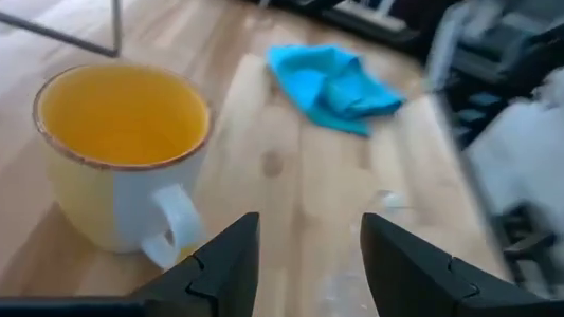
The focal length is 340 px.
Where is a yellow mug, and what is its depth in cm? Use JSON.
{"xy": [121, 114], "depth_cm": 21.6}
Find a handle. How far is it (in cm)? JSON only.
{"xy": [170, 198], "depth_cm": 17.4}
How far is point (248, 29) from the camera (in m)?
0.546
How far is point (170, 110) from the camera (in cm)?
21.9
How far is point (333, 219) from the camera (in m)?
0.333
